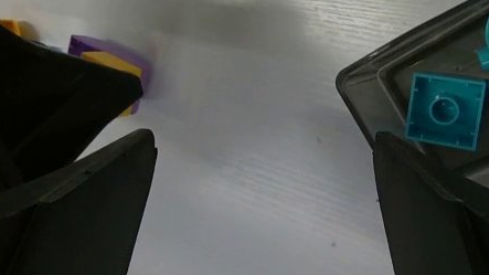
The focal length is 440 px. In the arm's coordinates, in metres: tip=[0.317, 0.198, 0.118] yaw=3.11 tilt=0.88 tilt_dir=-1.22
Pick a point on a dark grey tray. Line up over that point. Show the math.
Dark grey tray: pixel (392, 88)
Going straight down, the gripper lands at: (347, 107)
Offset right in the picture ≈ 0.026 m
Offset up in the picture ≈ 0.012 m
Picture right, in the arm's axes = (cos(yaw), sin(yaw)) = (cos(3.11), sin(3.11)) = (-1.000, 0.032)
Picture up, in the arm's axes = (-sin(yaw), cos(yaw)) = (-0.032, -1.000)
Move = offset right * picture right + offset up * picture up = 0.026 * (-1.000, 0.032) + 0.012 * (-0.032, -1.000) = (-0.026, -0.011) m
Target = tip + move = (0.317, 0.198) + (-0.026, -0.011) = (0.291, 0.187) m
Distance to move = sqrt((-0.026)^2 + (-0.011)^2) = 0.028 m
Lined up before the move (within 0.02 m)? 0.028 >= 0.02, so no
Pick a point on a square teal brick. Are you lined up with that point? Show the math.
Square teal brick: pixel (446, 109)
Going straight down, the gripper lands at: (347, 107)
Offset right in the picture ≈ 0.054 m
Offset up in the picture ≈ 0.004 m
Picture right, in the arm's axes = (cos(yaw), sin(yaw)) = (cos(3.11), sin(3.11)) = (-1.000, 0.032)
Picture up, in the arm's axes = (-sin(yaw), cos(yaw)) = (-0.032, -1.000)
Move = offset right * picture right + offset up * picture up = 0.054 * (-1.000, 0.032) + 0.004 * (-0.032, -1.000) = (-0.054, -0.002) m
Target = tip + move = (0.317, 0.198) + (-0.054, -0.002) = (0.263, 0.196) m
Distance to move = sqrt((-0.054)^2 + (-0.002)^2) = 0.054 m
Lined up (within 0.02 m)? 0.054 >= 0.02, so no
